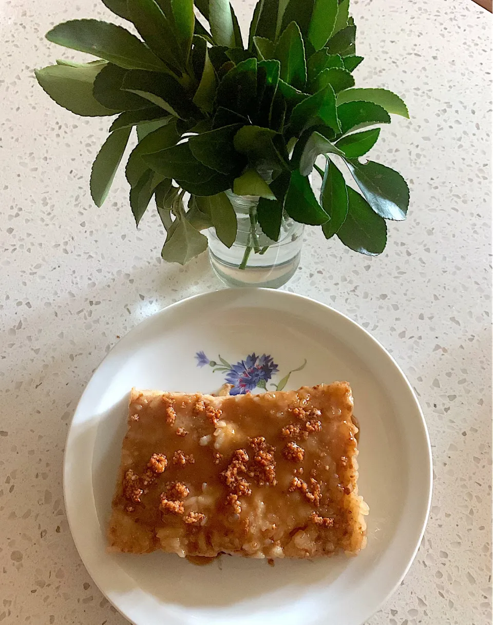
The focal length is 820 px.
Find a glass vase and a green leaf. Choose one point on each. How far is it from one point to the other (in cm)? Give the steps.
Glass vase: at (256, 249), depth ≈ 49.7 cm
Green leaf: at (105, 43), depth ≈ 38.2 cm
Difference in the image plane ≈ 11.2 cm
Depth difference = 49.7 - 38.2 = 11.5 cm
Straight-line distance = sqrt(difference in the image plane^2 + depth difference^2) = sqrt(11.2^2 + 11.5^2) = 16.1 cm
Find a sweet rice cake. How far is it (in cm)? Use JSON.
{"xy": [240, 475], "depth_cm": 45.6}
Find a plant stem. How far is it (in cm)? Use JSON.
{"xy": [254, 229], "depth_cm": 47.2}
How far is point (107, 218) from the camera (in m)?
0.57
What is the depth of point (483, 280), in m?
0.55
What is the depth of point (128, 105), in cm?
39.4
